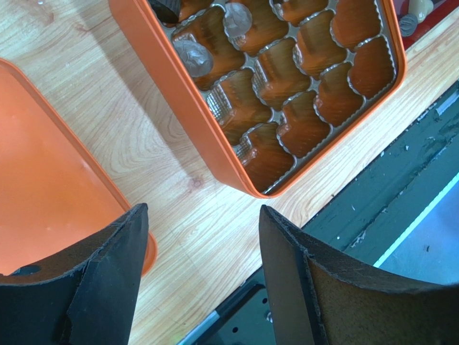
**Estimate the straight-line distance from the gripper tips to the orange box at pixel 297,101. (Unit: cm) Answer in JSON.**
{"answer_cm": 14.8}

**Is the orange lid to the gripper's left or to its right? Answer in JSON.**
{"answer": "left"}

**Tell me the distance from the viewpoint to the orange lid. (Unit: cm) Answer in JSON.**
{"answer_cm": 20.4}

